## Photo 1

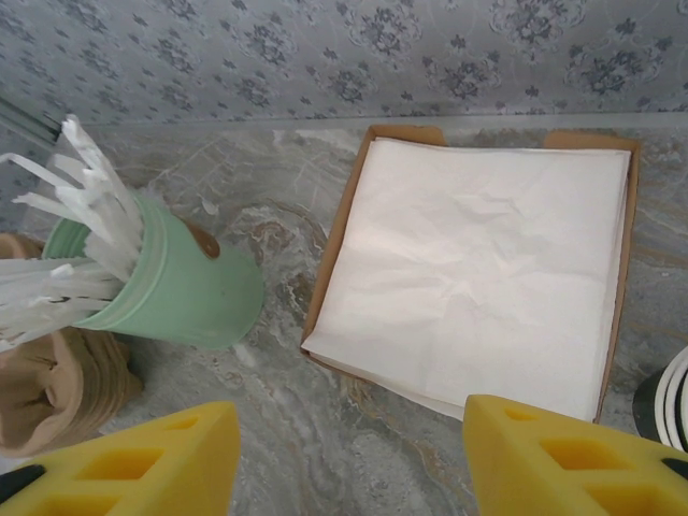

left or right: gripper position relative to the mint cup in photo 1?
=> right
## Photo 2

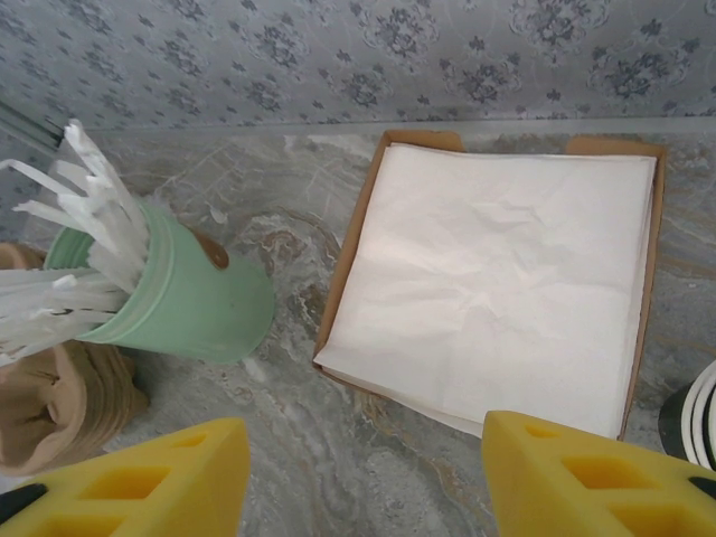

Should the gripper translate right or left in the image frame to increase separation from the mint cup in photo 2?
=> right
